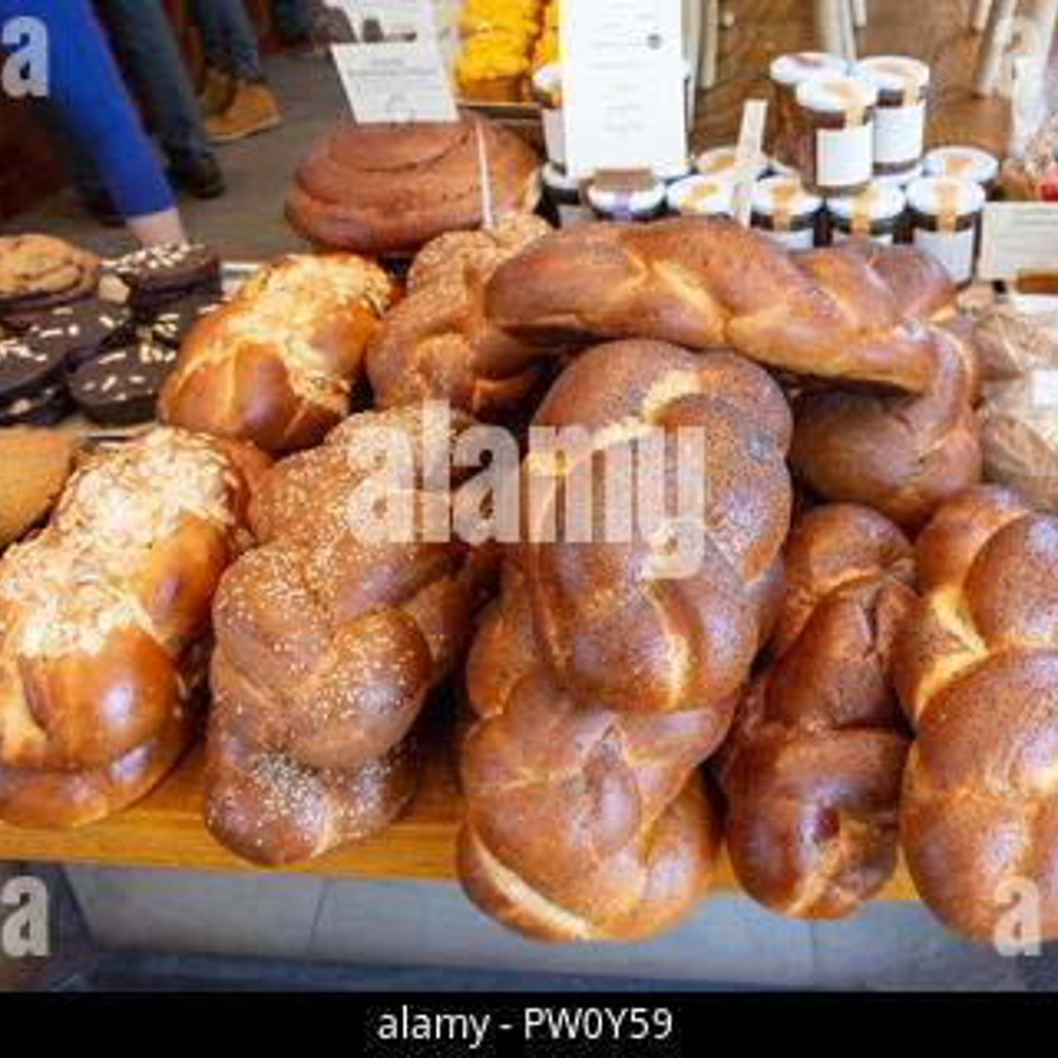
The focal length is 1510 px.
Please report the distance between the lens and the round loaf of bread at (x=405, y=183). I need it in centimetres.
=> ~113.6 cm
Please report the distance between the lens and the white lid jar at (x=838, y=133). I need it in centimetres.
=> ~106.6 cm
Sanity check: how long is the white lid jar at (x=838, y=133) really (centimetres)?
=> ~8.4 cm
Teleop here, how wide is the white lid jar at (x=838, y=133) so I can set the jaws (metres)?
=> ~0.049 m
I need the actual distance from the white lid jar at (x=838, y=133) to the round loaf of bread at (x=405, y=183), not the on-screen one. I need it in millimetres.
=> ~320 mm
